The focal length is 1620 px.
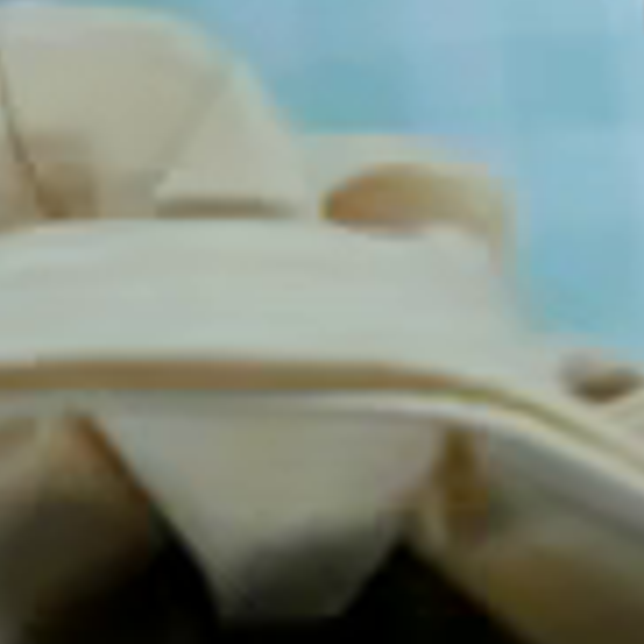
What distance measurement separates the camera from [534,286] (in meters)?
0.57

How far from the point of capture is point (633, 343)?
560mm

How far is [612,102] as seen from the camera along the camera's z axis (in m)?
0.58

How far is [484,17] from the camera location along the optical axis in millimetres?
599

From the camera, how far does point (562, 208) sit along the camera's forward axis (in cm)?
57.9

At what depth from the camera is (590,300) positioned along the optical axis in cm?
56.8

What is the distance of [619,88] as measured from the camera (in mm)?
586

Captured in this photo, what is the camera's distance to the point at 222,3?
625 mm

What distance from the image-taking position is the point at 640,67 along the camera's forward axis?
0.59 meters
